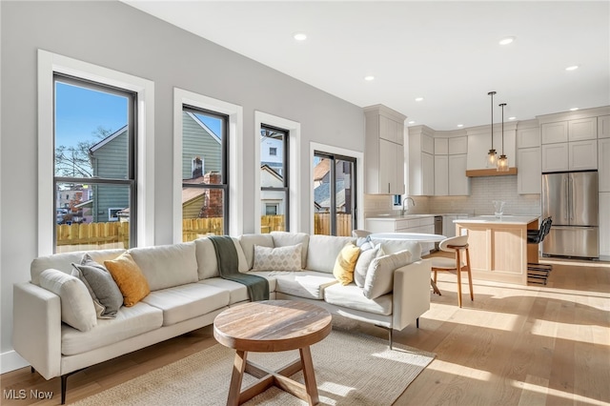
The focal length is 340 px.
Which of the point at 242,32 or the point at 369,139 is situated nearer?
the point at 242,32

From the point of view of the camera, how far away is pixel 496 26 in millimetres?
3500

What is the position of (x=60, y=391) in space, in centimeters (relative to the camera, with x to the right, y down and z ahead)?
(-160, 123, 224)

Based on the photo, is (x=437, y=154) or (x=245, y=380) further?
(x=437, y=154)

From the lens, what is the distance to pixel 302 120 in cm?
520

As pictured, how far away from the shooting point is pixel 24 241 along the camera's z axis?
104 inches

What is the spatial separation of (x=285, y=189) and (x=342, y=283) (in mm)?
2133

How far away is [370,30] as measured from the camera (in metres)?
3.62

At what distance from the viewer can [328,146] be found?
18.6ft

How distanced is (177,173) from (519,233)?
4.65 meters

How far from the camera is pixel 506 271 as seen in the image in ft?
16.6

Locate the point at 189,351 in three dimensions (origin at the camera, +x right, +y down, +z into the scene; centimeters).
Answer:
(-97, 124, 288)

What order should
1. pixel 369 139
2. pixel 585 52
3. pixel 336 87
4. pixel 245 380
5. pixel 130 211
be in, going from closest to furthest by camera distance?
pixel 245 380
pixel 130 211
pixel 585 52
pixel 336 87
pixel 369 139

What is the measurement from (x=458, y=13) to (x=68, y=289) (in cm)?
395

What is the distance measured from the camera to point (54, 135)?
295 cm

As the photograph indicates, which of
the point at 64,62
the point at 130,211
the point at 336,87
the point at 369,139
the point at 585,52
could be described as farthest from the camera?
the point at 369,139

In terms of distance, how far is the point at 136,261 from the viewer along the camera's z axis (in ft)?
9.82

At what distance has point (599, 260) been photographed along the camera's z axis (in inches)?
266

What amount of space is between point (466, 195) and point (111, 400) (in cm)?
864

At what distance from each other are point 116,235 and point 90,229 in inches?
9.5

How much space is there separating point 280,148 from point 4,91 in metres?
3.17

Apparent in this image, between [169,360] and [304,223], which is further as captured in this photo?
[304,223]

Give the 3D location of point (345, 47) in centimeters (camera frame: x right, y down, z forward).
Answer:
(47, -182, 400)
